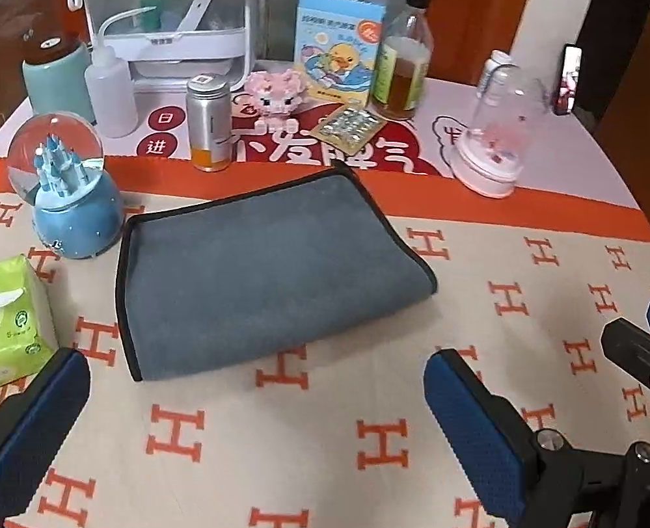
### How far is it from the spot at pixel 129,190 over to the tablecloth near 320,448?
Roughly 35.7 cm

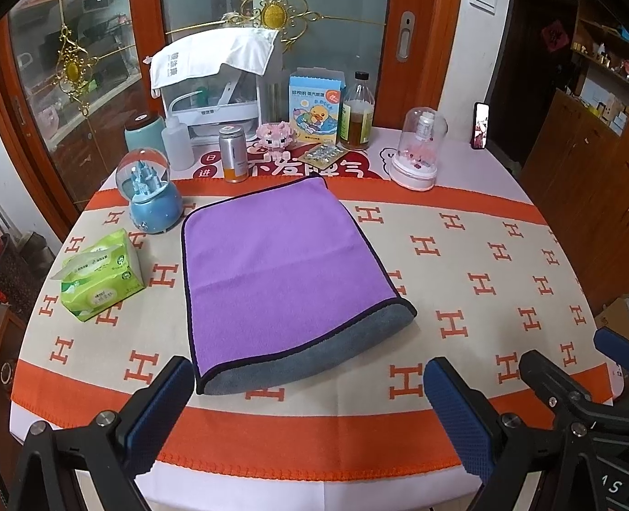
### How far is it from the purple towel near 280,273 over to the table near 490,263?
Roughly 37.9 cm

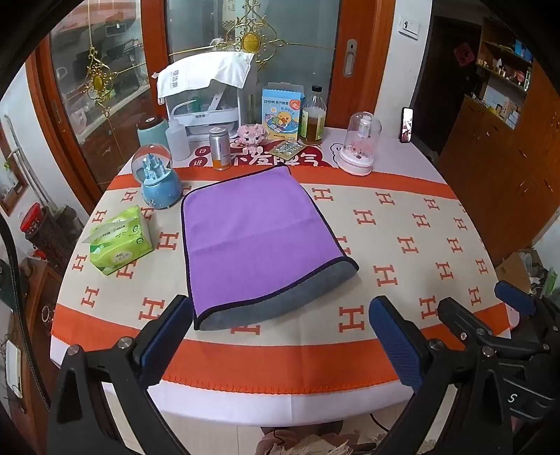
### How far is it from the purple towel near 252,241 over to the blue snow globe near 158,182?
Roughly 25.1 cm

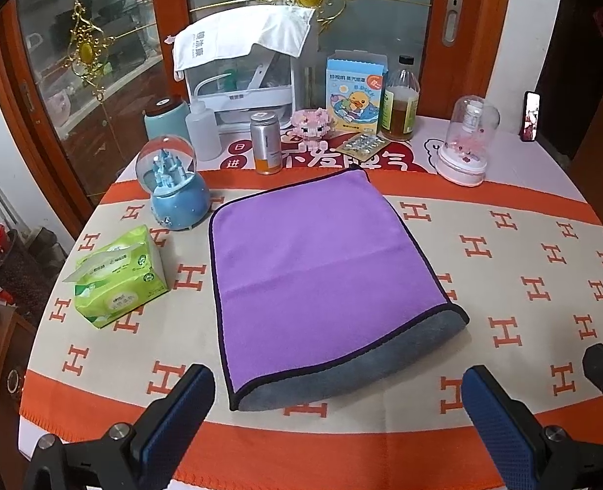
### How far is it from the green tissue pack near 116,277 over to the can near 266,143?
Roughly 32.7 cm

